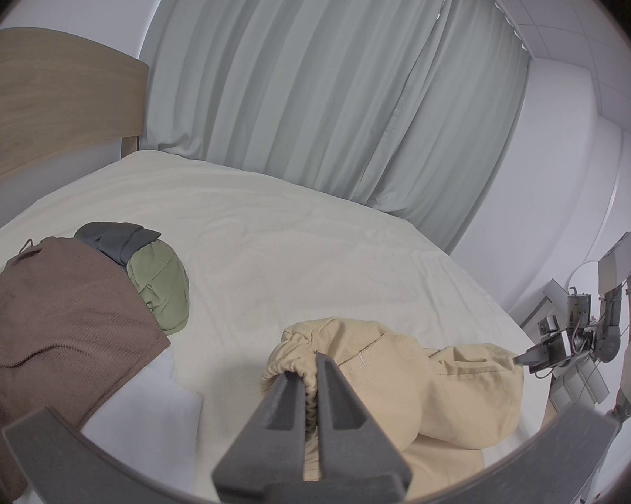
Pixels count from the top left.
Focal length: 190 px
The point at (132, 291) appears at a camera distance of 6.7 inches.
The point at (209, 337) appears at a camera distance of 8.3 inches.
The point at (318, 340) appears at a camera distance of 4.0 inches.
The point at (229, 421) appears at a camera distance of 5.6 inches.
